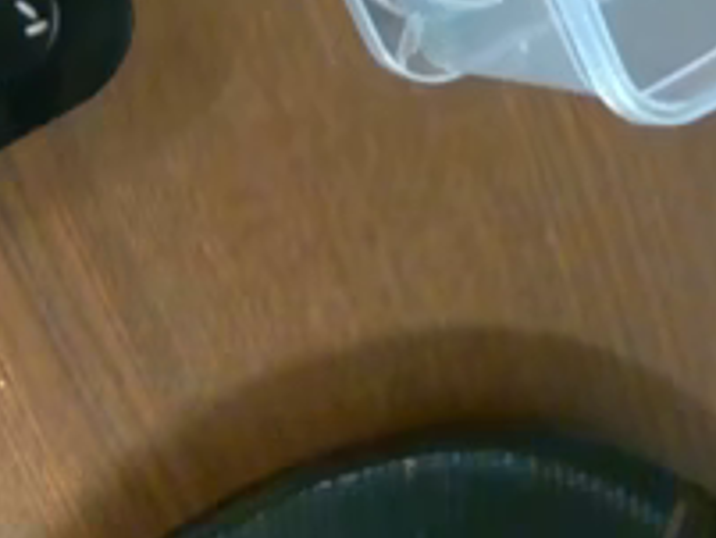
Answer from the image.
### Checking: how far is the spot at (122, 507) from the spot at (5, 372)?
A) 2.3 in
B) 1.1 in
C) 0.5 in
A

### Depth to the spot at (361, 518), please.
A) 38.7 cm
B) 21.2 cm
A

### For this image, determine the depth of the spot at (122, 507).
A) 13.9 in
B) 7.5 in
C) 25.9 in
A

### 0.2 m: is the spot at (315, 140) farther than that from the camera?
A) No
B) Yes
B

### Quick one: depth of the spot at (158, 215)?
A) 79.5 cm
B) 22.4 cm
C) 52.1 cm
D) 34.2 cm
D

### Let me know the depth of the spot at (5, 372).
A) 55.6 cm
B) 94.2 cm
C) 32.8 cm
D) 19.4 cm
C

